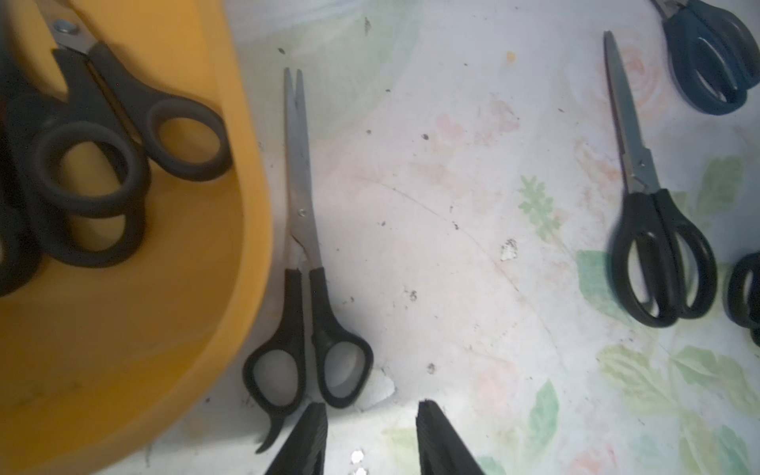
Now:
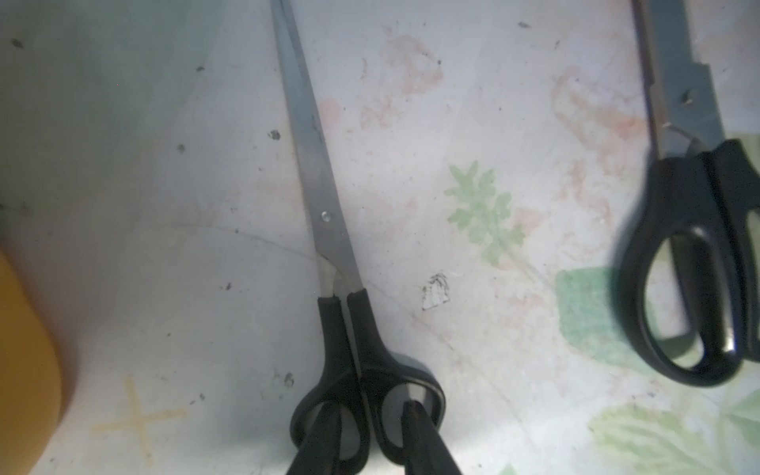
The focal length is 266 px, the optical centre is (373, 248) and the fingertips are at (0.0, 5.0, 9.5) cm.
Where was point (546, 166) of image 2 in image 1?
[571, 186]
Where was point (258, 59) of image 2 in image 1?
[421, 93]
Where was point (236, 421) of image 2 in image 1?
[373, 321]
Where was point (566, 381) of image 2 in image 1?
[583, 323]
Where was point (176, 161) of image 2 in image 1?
[364, 139]
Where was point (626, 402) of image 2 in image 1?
[617, 343]
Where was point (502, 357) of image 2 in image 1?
[546, 300]
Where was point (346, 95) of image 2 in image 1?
[467, 124]
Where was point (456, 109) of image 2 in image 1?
[526, 145]
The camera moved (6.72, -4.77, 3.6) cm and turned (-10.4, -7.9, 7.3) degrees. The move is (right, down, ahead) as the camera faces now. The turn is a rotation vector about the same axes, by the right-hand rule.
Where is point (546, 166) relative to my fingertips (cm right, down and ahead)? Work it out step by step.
In image 1: (571, 186)
Lens distortion: small
Without the rotation = (571, 186) rotated by (10.4, 7.9, -7.3) degrees = (639, 87)
Disparity in x = 639 - 546 = 93 px
Pixels from centre = 639 - 373 = 266 px
Depth = (focal length × move right - pixels from centre × move ahead) / disparity = (266 × 6.72 - 266 × 3.6) / 93 = (1787.52 - 957.6) / 93 = 829.92 / 93 = 8.9 cm
Right of the camera ≈ 5.8 cm
Down from the camera ≈ -2.6 cm
From the fingertips = (right, down, depth) - fingertips = (5.8, -2.6, 8.9) - (0.0, 5.0, 9.5) = (5.8, -7.6, -0.6) cm
Is that point where the fingertips would close? no
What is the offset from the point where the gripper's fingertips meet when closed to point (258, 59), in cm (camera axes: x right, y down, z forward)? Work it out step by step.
In image 1: (421, 93)
Lens distortion: small
Without the rotation = (421, 93) rotated by (10.4, 7.9, -7.3) degrees = (442, 4)
Disparity in x = 442 - 258 = 184 px
Pixels from centre = 442 - 373 = 69 px
Depth = (focal length × move right - pixels from centre × move ahead) / disparity = (266 × 6.72 - 69 × 3.6) / 184 = (1787.52 - 248.4) / 184 = 1539.12 / 184 = 8.4 cm
Right of the camera ≈ -3.6 cm
Down from the camera ≈ -5.6 cm
From the fingertips = (right, down, depth) - fingertips = (-3.6, -5.6, 8.4) - (0.0, 5.0, 9.5) = (-3.6, -10.6, -1.1) cm
Is that point where the fingertips would close? no
